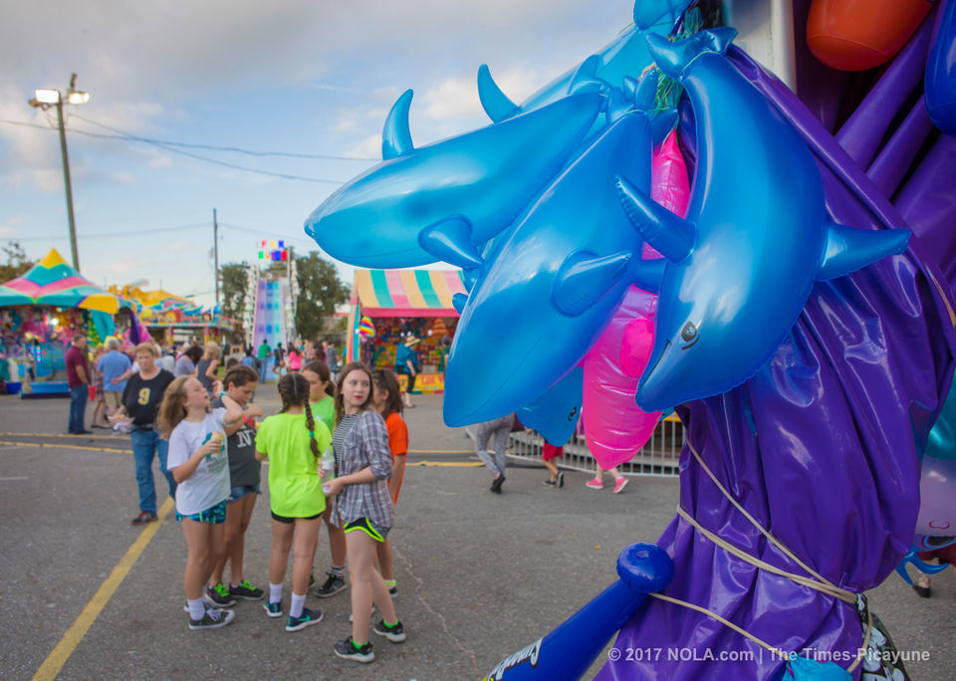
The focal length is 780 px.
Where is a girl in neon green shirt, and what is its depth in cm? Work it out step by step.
Position in the image: (294, 495)
Edge pixels: (292, 630), (294, 373)
Apparent size = √((294 − 292)² + (630 − 373)²) = 257 px
Physical size ≈ 148.1 cm
Distance = focal length × physical size / apparent size = 780 × 148.1 / 257 = 449.5 cm
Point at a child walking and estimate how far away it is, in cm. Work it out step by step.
Position in the image: (361, 508)
Edge pixels: (356, 361), (370, 660)
Apparent size = √((370 − 356)² + (660 − 361)²) = 299 px
Physical size ≈ 158.2 cm
Distance = focal length × physical size / apparent size = 780 × 158.2 / 299 = 412.7 cm
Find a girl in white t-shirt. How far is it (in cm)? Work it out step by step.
Position in the image: (199, 484)
Edge pixels: (191, 376), (207, 627)
Apparent size = √((207 − 191)² + (627 − 376)²) = 252 px
Physical size ≈ 143.0 cm
Distance = focal length × physical size / apparent size = 780 × 143.0 / 252 = 442.6 cm
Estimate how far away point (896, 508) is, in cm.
223.7
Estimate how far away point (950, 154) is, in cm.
237.5
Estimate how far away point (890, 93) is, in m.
2.407
